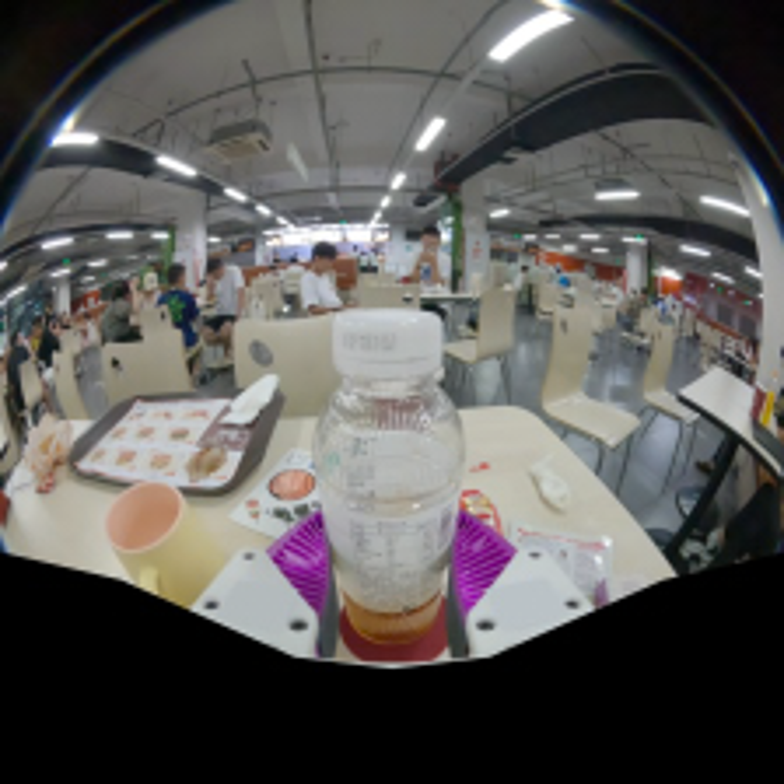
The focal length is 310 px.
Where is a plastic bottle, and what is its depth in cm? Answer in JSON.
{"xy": [386, 446], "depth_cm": 8.8}
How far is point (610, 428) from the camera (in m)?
1.041
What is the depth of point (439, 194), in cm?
639.7
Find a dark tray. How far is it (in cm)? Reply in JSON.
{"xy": [264, 428], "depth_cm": 40.4}
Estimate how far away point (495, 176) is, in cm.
528.7
